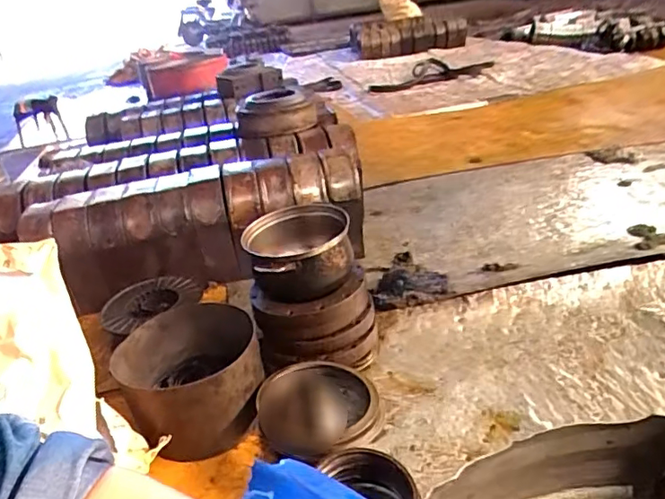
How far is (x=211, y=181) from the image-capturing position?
4.680ft

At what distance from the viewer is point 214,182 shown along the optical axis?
1.41 m

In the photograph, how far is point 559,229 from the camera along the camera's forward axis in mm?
1603

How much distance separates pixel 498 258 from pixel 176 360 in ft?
2.79

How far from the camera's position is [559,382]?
40.26 inches

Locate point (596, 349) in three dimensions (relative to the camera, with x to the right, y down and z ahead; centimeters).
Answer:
(52.5, 20.0, 110.4)

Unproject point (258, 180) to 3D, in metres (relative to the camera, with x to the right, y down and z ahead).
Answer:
(-0.202, -0.185, 1.432)

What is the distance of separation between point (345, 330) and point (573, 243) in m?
0.84

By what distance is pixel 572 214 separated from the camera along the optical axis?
5.604 ft

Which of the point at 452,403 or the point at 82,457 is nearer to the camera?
the point at 82,457

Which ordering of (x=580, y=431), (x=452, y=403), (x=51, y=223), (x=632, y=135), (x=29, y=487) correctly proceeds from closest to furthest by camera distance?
(x=29, y=487) < (x=580, y=431) < (x=452, y=403) < (x=51, y=223) < (x=632, y=135)

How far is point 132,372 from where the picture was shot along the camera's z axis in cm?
100.9

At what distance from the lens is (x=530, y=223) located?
1647 mm

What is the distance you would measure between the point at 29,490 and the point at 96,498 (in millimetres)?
35

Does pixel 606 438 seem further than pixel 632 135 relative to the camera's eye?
No

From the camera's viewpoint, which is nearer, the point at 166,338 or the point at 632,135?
the point at 166,338

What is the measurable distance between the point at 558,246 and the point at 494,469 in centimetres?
116.8

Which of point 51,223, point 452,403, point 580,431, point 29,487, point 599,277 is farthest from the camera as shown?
point 51,223

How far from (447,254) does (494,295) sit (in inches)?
11.24

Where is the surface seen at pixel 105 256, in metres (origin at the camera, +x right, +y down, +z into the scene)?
(-0.612, 0.018, 1.408)

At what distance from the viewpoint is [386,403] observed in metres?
0.97

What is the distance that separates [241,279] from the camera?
1412mm

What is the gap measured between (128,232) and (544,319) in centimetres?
100.9
